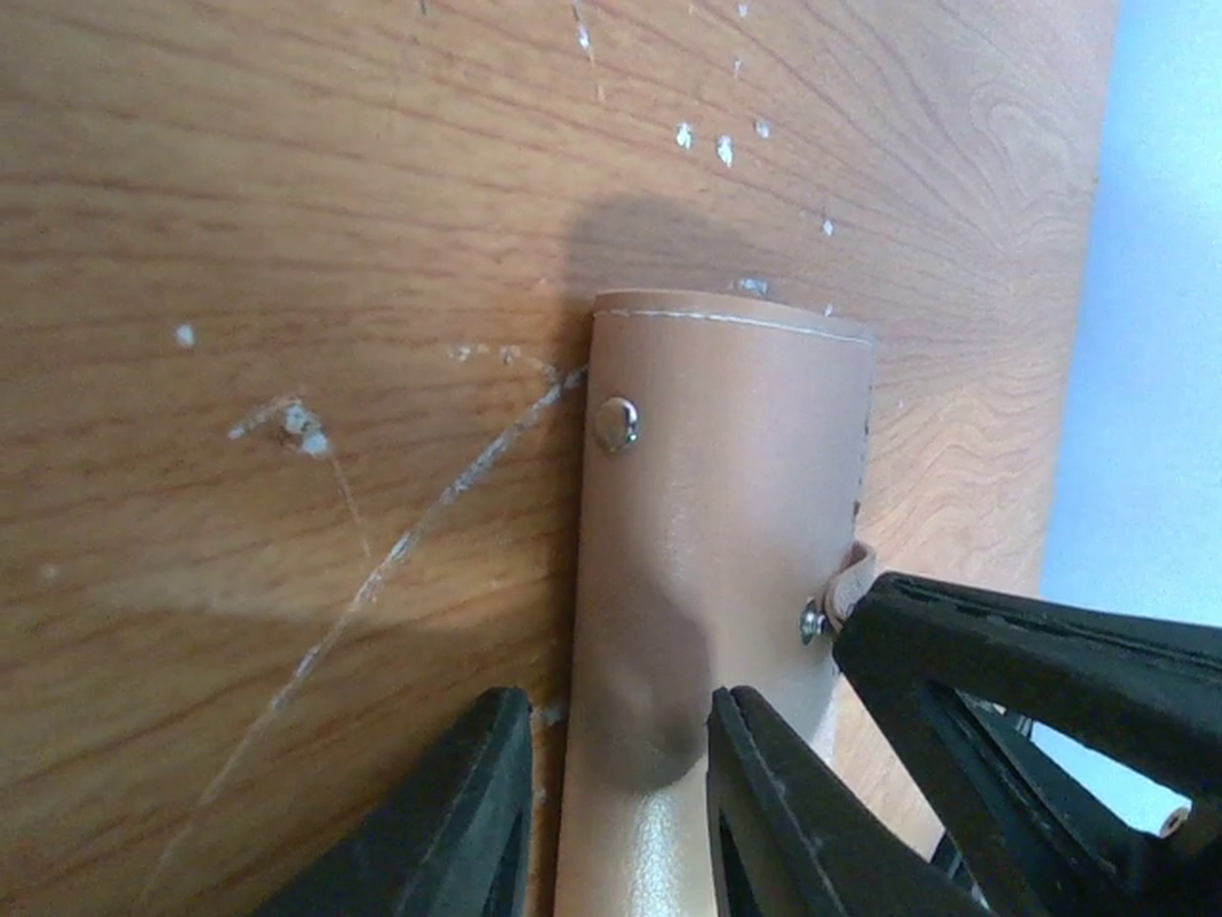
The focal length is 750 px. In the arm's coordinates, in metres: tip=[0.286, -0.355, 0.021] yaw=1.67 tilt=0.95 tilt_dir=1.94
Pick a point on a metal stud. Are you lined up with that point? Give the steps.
Metal stud: at (617, 421)
Spot straight below the gripper: (615, 734)
Error right in the picture ≈ 0.004 m
Error up in the picture ≈ 0.040 m
Picture right, in the arm's axes = (cos(yaw), sin(yaw)) = (cos(1.67), sin(1.67)) = (-0.099, 0.995)
Picture up, in the arm's axes = (-sin(yaw), cos(yaw)) = (-0.995, -0.099)
Move = error right × picture right + error up × picture up = 0.004 × (-0.099, 0.995) + 0.040 × (-0.995, -0.099) = (-0.040, 0.000) m
New position = tip + move = (0.286, -0.355) + (-0.040, 0.000) = (0.246, -0.355) m
Distance to move = √((-0.040)² + 0.000²) = 0.040 m
Lined up (within 0.02 m)? 0.040 ≥ 0.02, so no
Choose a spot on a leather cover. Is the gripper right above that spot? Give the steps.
Leather cover: at (718, 520)
Spot straight below the gripper: (615, 734)
Error right in the picture ≈ 0.012 m
Error up in the picture ≈ 0.027 m
Picture right, in the arm's axes = (cos(yaw), sin(yaw)) = (cos(1.67), sin(1.67)) = (-0.099, 0.995)
Picture up, in the arm's axes = (-sin(yaw), cos(yaw)) = (-0.995, -0.099)
Move = error right × picture right + error up × picture up = 0.012 × (-0.099, 0.995) + 0.027 × (-0.995, -0.099) = (-0.028, 0.009) m
New position = tip + move = (0.286, -0.355) + (-0.028, 0.009) = (0.258, -0.346) m
Distance to move = √((-0.028)² + 0.009²) = 0.029 m
Lined up (within 0.02 m)? 0.029 ≥ 0.02, so no
